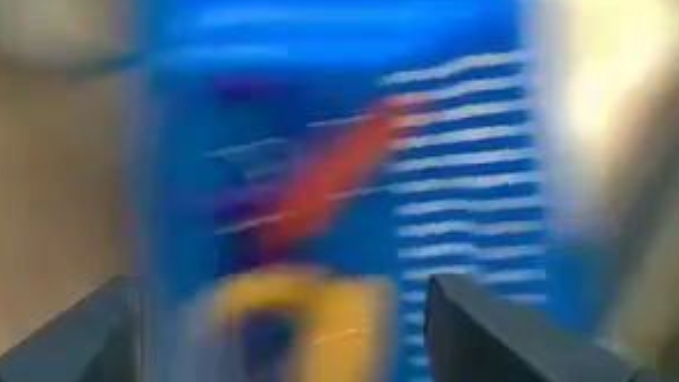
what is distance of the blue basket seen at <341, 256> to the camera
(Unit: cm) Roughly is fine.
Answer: The camera is 22 cm from the blue basket seen at <341, 256>.
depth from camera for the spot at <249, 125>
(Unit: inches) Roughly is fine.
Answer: About 8 in.
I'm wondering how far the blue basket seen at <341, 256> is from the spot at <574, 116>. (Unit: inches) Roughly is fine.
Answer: Roughly 5 in in a straight line.
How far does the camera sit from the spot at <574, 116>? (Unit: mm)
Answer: It's 305 mm away.
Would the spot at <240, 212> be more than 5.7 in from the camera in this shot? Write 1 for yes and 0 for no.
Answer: 1
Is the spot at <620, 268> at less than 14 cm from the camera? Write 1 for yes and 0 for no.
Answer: 0
